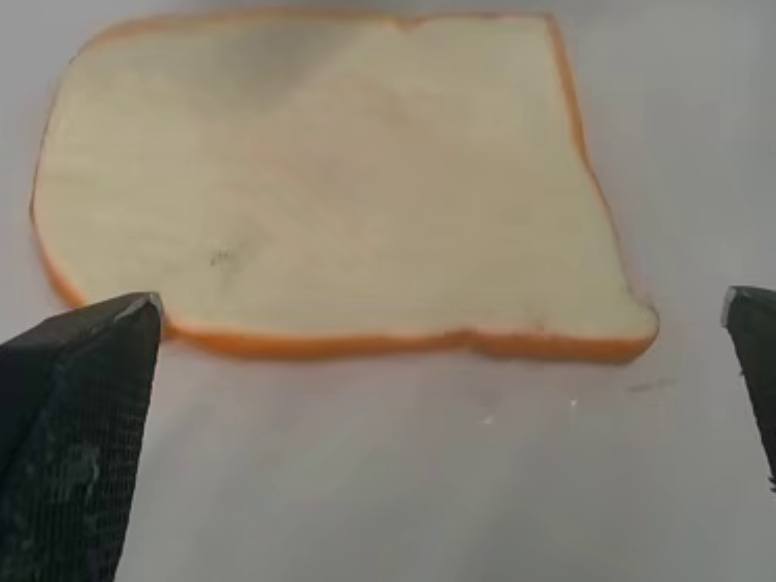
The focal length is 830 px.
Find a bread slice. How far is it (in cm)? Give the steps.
Position in the image: (334, 188)
Opposite edges: (34, 181), (597, 185)
Size in the image = sqrt((597 - 34)^2 + (185 - 181)^2) = 563 px
True size ≈ 13.4 cm
Depth = focal length * true size / size in the image = 830 * 13.4 / 563 = 19.8 cm
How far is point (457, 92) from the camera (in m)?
0.22
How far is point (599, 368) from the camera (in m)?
0.19
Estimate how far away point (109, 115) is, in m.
0.20
